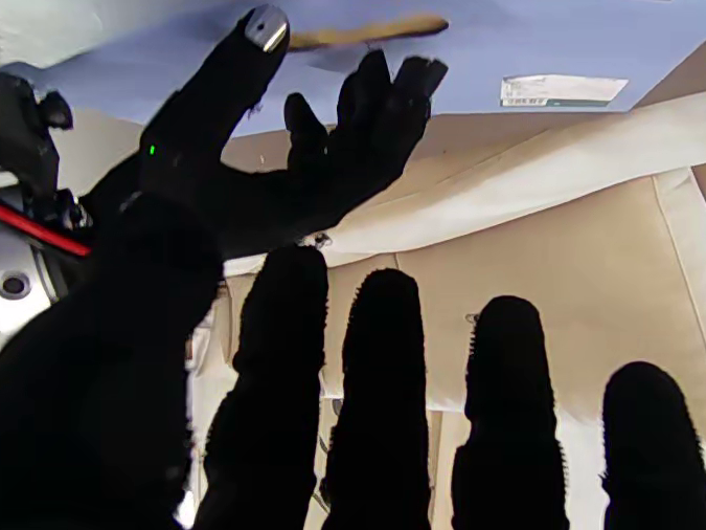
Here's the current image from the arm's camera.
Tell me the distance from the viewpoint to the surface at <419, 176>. Approximately 718 mm.
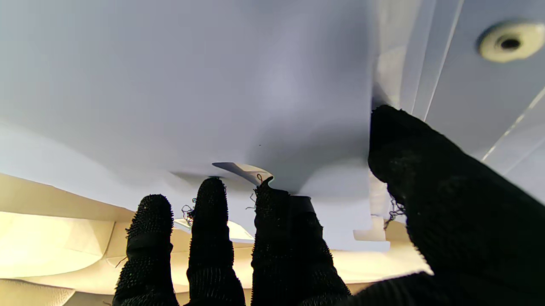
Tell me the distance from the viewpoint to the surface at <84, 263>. Approximately 456 mm.
